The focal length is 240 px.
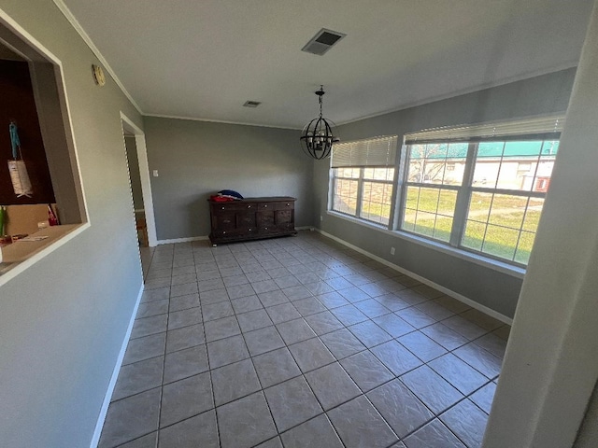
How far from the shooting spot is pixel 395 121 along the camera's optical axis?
3.51m

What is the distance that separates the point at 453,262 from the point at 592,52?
114 inches

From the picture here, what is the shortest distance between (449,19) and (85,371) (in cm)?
285

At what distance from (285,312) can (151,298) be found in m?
1.55

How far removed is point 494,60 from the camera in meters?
1.92

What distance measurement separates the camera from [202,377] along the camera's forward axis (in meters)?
1.75

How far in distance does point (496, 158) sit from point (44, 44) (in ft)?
11.5

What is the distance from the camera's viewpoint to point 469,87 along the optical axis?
2506 millimetres

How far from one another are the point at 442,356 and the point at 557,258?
1.97 metres

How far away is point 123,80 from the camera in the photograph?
8.34 feet

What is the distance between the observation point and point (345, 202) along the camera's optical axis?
493 cm

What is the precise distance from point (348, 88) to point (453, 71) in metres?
0.99

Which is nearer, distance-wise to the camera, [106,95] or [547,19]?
[547,19]

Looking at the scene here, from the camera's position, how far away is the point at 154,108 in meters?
3.75

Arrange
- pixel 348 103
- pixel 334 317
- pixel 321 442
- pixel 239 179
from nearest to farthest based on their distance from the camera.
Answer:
pixel 321 442, pixel 334 317, pixel 348 103, pixel 239 179

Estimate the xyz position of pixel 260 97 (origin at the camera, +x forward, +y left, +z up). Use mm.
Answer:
(3074, 491, 1602)

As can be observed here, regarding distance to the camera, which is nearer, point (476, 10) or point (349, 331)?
point (476, 10)

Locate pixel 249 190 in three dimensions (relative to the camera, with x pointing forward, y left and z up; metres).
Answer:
(5.12, 1.05, 0.70)

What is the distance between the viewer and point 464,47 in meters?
1.75

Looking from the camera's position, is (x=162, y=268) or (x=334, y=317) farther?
(x=162, y=268)

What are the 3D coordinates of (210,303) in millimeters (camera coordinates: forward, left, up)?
(2656, 965, -873)

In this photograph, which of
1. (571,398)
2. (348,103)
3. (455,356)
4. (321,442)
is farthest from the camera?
(348,103)

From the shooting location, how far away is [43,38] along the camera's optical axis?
1.14 meters
